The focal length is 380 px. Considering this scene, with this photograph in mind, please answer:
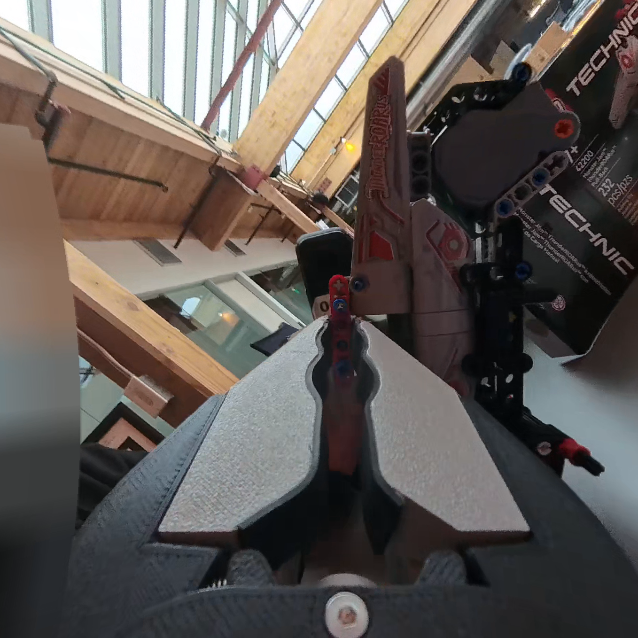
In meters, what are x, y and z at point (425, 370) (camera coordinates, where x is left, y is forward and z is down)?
(-0.030, 0.101, 0.015)

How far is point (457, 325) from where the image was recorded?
13.3cm

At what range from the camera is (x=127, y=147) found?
410.8 centimetres

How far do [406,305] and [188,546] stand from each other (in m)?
0.105

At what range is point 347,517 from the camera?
35.9 cm

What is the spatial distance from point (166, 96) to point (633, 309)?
6300 millimetres

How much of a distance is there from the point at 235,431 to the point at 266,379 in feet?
0.065

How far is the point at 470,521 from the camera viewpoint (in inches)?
2.39

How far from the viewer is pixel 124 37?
15.140ft

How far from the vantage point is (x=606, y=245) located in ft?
0.826

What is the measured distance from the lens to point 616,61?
0.270 metres

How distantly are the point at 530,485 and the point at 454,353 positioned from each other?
0.070 metres

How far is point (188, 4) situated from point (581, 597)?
7041mm

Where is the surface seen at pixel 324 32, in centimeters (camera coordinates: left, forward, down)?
(-10.9, 519.8, -355.7)

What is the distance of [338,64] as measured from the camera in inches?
209.32

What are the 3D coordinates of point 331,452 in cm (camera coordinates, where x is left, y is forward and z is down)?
(-0.5, 13.5, 5.0)

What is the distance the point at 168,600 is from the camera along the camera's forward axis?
52mm
